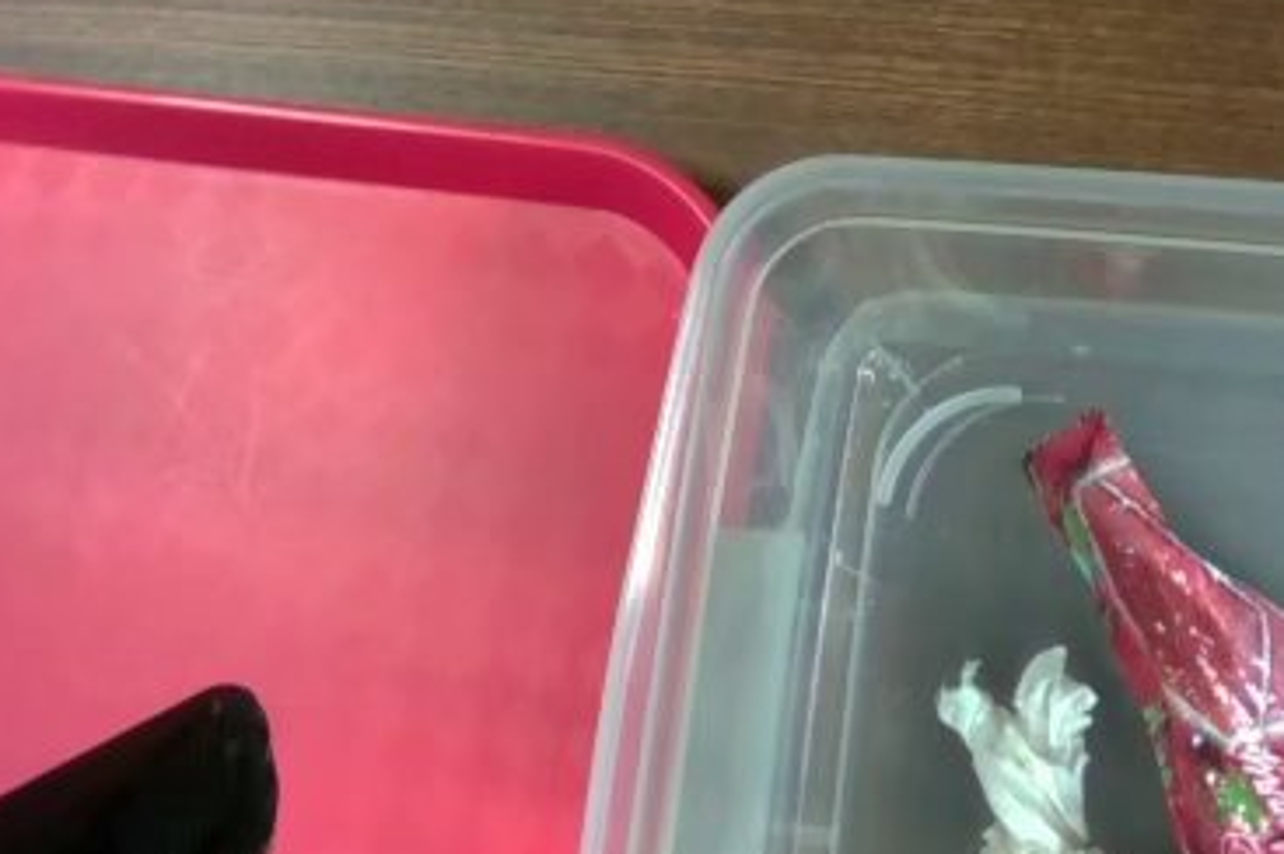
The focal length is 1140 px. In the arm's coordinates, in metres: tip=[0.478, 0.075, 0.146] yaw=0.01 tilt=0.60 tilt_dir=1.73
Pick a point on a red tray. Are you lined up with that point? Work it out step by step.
Red tray: pixel (183, 369)
Going straight down, the gripper lands at: (889, 609)
Offset right in the image ≈ -0.171 m
Offset up in the image ≈ 0.054 m
Image right, in the arm's axes = (cos(yaw), sin(yaw)) = (cos(0.01), sin(0.01)) = (1.000, 0.010)
Image up, in the arm's axes = (-sin(yaw), cos(yaw)) = (-0.010, 1.000)
Move = offset right × image right + offset up × image up = -0.171 × (1.000, 0.010) + 0.054 × (-0.010, 1.000) = (-0.172, 0.052) m
Target = tip + move = (0.478, 0.075) + (-0.172, 0.052) = (0.306, 0.127) m
Length of the move = √((-0.172)² + 0.052²) = 0.180 m
Lined up (within 0.02 m)? 0.180 ≥ 0.02, so no
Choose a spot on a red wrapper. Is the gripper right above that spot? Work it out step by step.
Red wrapper: pixel (1250, 694)
Going straight down, the gripper lands at: (889, 609)
Offset right in the image ≈ 0.069 m
Offset up in the image ≈ -0.014 m
Image right, in the arm's axes = (cos(yaw), sin(yaw)) = (cos(0.01), sin(0.01)) = (1.000, 0.010)
Image up, in the arm's axes = (-sin(yaw), cos(yaw)) = (-0.010, 1.000)
Move = offset right × image right + offset up × image up = 0.069 × (1.000, 0.010) + (-0.014) × (-0.010, 1.000) = (0.069, -0.013) m
Target = tip + move = (0.478, 0.075) + (0.069, -0.013) = (0.547, 0.062) m
Length of the move = √(0.069² + (-0.013)²) = 0.070 m
Lined up (within 0.02 m)? 0.070 ≥ 0.02, so no
